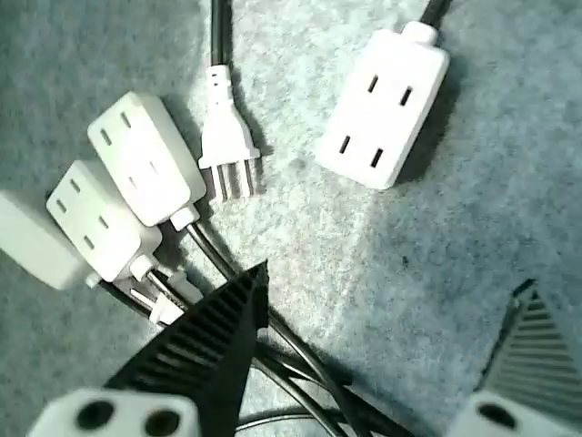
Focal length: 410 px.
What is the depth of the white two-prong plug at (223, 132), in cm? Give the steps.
True size ≈ 1.9 cm
Edges: (203, 131), (250, 135)
Size in the image = √((250 - 203)² + (135 - 131)²) = 47 px
Distance from the camera = focal length × true size / size in the image = 410 × 1.9 / 47 = 16.6 cm
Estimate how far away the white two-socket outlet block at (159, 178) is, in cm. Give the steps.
True size ≈ 5.5 cm
Edges: (115, 103), (186, 224)
Size in the image = √((186 - 115)² + (224 - 103)²) = 140 px
Distance from the camera = focal length × true size / size in the image = 410 × 5.5 / 140 = 16.1 cm
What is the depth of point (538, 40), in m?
0.140
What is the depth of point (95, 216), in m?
0.174
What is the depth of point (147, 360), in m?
0.088
